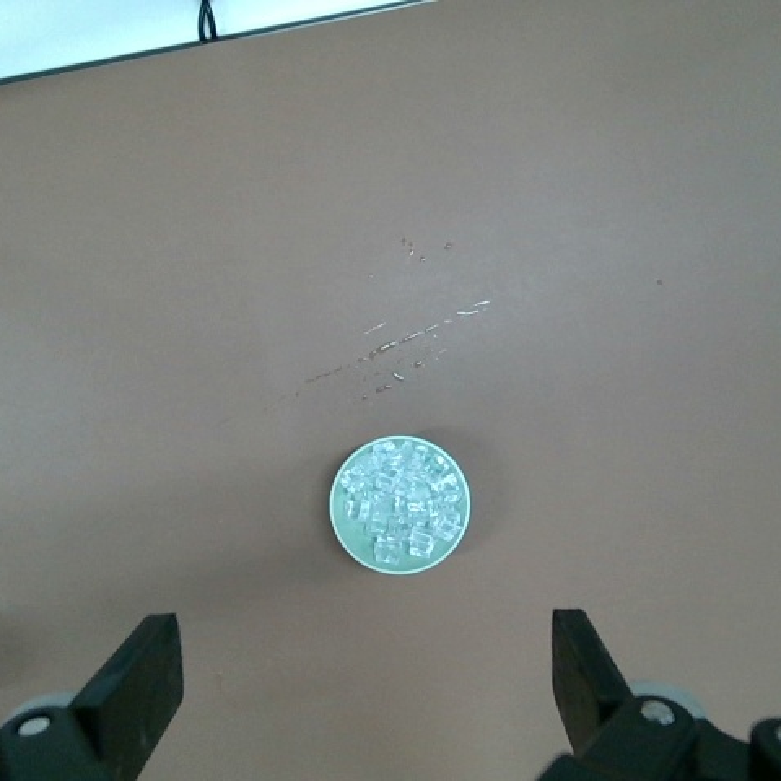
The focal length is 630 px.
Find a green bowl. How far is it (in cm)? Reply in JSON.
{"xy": [352, 536], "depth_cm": 61.6}
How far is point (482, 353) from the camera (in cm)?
65.0
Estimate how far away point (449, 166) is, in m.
0.640
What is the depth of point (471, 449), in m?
0.654
